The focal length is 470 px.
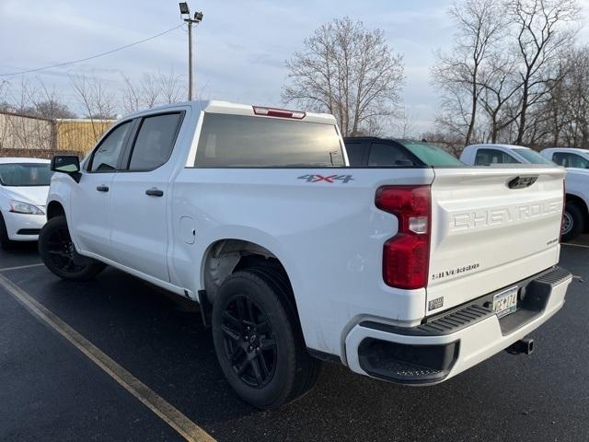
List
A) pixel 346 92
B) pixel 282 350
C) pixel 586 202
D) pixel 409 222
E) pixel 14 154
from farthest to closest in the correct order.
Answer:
pixel 346 92
pixel 14 154
pixel 586 202
pixel 282 350
pixel 409 222

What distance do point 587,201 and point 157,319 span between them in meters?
7.94

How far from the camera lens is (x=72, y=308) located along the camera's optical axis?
15.5ft

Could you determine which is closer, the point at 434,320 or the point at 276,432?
the point at 434,320

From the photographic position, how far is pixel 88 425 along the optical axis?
8.89ft

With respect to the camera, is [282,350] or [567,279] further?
[567,279]

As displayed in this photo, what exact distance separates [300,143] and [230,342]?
1903 mm

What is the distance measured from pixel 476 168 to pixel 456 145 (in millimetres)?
32435

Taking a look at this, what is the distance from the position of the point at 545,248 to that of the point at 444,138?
34004 mm

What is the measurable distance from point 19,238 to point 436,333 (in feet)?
23.4

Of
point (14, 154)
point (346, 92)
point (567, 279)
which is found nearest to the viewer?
point (567, 279)

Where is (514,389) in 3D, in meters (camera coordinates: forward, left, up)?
(3.20, -1.51, -1.15)

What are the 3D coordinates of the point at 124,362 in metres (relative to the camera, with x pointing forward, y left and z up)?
(3.53, 1.28, -1.07)

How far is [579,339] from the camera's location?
4102mm

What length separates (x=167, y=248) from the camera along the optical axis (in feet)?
11.5

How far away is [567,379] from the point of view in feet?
11.0

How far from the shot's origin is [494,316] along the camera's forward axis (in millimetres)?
2428

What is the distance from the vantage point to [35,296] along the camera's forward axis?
16.7 ft

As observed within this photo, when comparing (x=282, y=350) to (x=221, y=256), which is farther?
(x=221, y=256)

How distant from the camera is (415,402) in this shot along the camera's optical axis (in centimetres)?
302

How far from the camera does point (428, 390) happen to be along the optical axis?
3172mm

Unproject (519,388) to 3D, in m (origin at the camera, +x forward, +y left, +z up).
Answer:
(3.23, -1.55, -1.15)

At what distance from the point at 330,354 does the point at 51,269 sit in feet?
14.8
